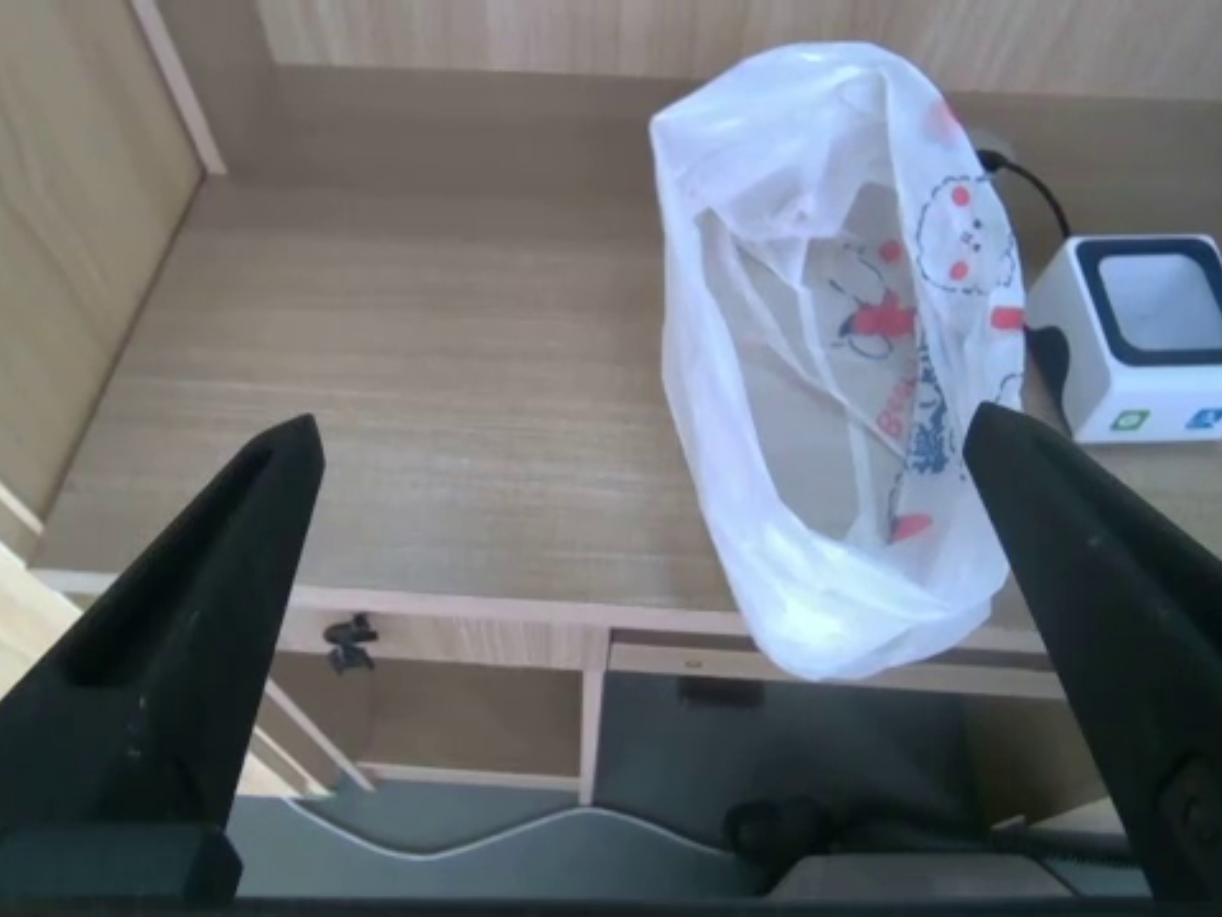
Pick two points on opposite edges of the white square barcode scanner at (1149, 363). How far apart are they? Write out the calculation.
Actual size ≈ 12.1 cm
Opposite edges: (1147, 239), (1151, 442)
Size in pixels = √((1151 − 1147)² + (442 − 239)²) = 203 px
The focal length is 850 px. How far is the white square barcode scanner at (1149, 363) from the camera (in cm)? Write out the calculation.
Depth = focal length × actual size / size in pixels = 850 × 12.1 / 203 = 50.7 cm
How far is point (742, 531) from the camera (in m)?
0.382
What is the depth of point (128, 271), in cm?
54.6
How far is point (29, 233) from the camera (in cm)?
45.2
